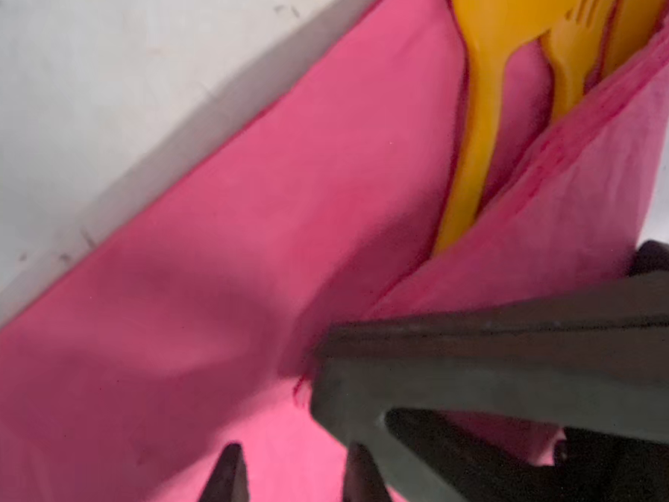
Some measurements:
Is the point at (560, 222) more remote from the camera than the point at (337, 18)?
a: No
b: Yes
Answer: b
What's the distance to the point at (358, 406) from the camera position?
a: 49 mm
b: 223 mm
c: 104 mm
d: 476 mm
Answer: c
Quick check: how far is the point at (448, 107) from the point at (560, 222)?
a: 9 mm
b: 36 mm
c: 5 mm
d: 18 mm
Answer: b
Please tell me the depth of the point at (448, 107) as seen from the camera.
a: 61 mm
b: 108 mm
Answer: b
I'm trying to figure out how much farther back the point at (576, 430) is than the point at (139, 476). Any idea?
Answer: 22 mm
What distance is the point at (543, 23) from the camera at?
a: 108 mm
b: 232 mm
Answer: a
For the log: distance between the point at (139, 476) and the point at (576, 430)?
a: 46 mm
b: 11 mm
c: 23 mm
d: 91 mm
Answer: d
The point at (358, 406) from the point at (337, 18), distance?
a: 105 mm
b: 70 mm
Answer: b
